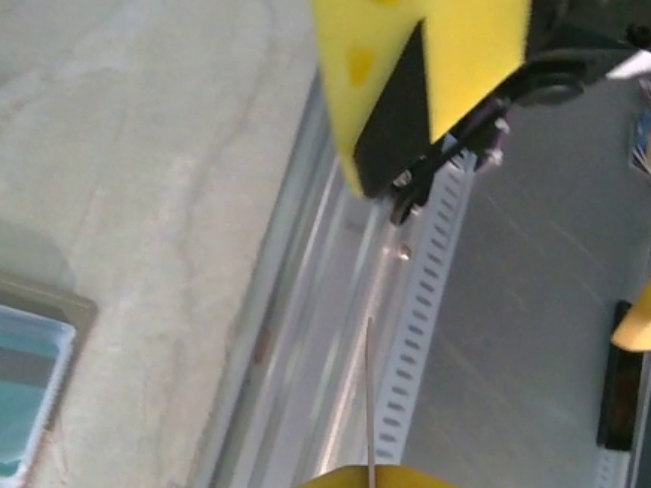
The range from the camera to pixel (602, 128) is 62 centimetres.
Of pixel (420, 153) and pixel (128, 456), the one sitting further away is pixel (128, 456).
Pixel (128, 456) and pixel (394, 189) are 23 centimetres apart.
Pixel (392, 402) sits 40 centimetres from the camera.
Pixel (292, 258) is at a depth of 34 centimetres.
